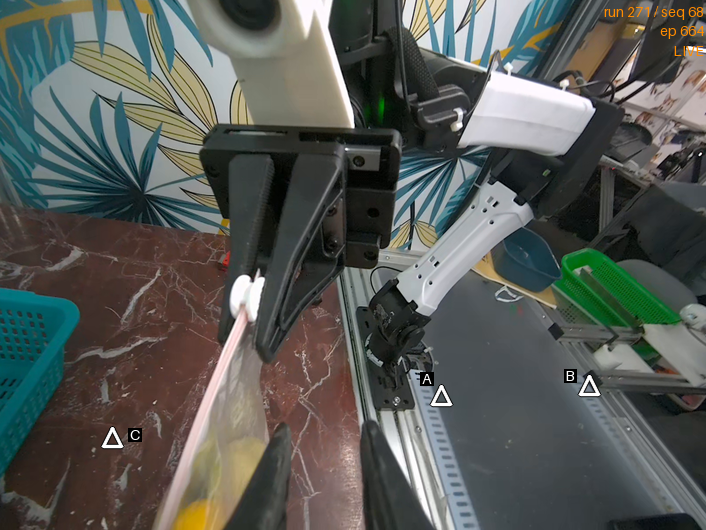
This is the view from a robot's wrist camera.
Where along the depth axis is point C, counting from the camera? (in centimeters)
34.4

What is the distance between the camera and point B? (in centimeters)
68.8

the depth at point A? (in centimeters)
54.9

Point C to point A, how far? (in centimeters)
50.0

